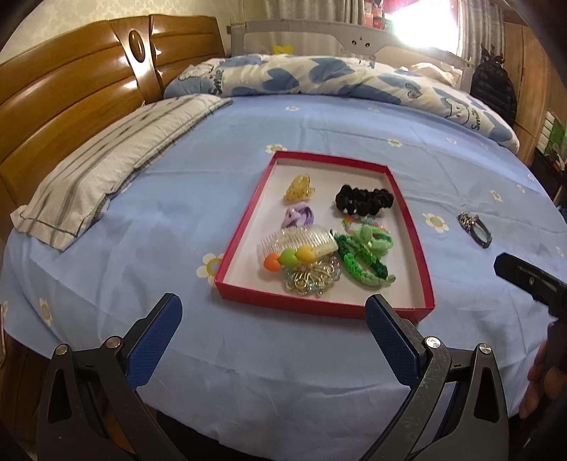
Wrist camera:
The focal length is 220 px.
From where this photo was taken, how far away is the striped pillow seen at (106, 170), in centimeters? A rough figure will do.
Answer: about 34 cm
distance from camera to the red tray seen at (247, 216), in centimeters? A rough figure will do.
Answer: about 26 cm
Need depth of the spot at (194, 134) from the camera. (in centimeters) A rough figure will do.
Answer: about 54 cm
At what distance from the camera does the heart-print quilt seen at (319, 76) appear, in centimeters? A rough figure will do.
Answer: about 74 cm
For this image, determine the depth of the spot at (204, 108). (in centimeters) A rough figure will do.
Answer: about 62 cm
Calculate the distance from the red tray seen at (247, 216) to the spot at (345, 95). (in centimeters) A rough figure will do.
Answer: about 85 cm
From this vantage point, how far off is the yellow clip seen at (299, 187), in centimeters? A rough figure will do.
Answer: about 30 cm
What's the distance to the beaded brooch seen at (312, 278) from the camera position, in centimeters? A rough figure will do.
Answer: about 21 cm
